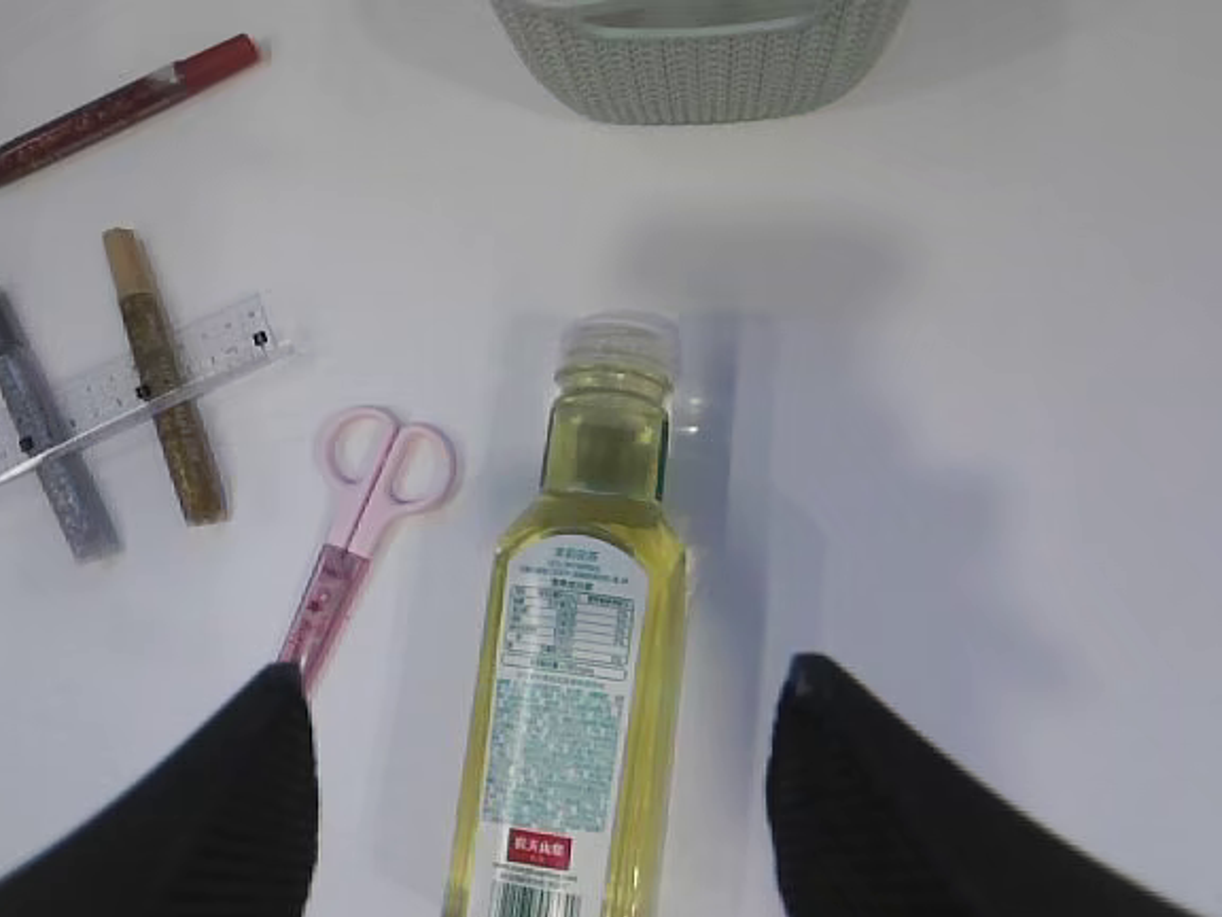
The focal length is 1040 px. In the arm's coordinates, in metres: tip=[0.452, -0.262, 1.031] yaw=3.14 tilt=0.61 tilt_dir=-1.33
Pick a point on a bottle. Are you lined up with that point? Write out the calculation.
Bottle: at (550, 896)
Where the gripper would land if lowered straight down: (632, 657)
Gap right in the picture ≈ -0.025 m
Gap up in the picture ≈ -0.065 m
Picture right, in the arm's axes = (cos(yaw), sin(yaw)) = (cos(3.14), sin(3.14)) = (-1.000, 0.002)
Picture up, in the arm's axes = (-sin(yaw), cos(yaw)) = (-0.002, -1.000)
Move = gap right · picture right + gap up · picture up = -0.025 · (-1.000, 0.002) + (-0.065) · (-0.002, -1.000) = (0.025, 0.065) m
Target = tip + move = (0.452, -0.262) + (0.025, 0.065) = (0.477, -0.197) m
Length of the move = √(0.025² + 0.065²) = 0.070 m
Lined up (within 0.02 m)? 0.070 ≥ 0.02, so no
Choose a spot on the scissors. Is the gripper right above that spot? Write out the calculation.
Scissors: at (370, 499)
Where the gripper would land if lowered straight down: (632, 657)
Gap right in the picture ≈ -0.099 m
Gap up in the picture ≈ 0.057 m
Picture right, in the arm's axes = (cos(yaw), sin(yaw)) = (cos(3.14), sin(3.14)) = (-1.000, 0.002)
Picture up, in the arm's axes = (-sin(yaw), cos(yaw)) = (-0.002, -1.000)
Move = gap right · picture right + gap up · picture up = -0.099 · (-1.000, 0.002) + 0.057 · (-0.002, -1.000) = (0.099, -0.057) m
Target = tip + move = (0.452, -0.262) + (0.099, -0.057) = (0.551, -0.319) m
Length of the move = √(0.099² + (-0.057)²) = 0.114 m
Lined up (within 0.02 m)? 0.114 ≥ 0.02, so no
